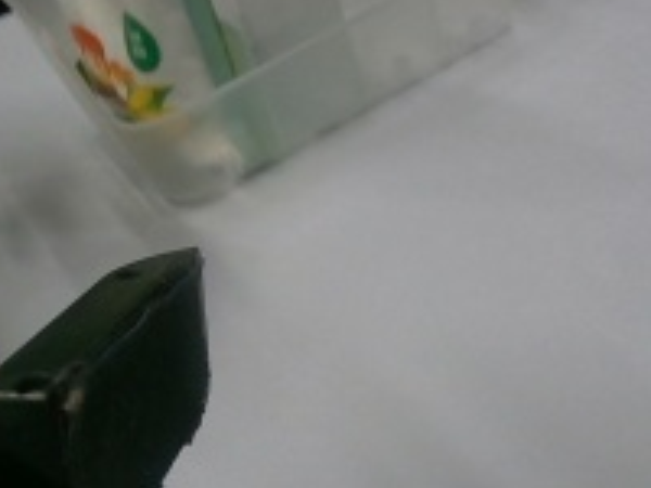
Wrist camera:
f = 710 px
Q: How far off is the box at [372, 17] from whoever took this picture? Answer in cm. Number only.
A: 32.5
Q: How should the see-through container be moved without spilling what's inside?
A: Keep it level and lift gently
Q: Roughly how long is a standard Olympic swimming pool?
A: 50 metres
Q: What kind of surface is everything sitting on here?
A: It is a plain, smooth-looking white or pale grey surface.
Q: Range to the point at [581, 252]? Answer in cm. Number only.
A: 25.6
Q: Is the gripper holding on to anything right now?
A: No, nothing visible
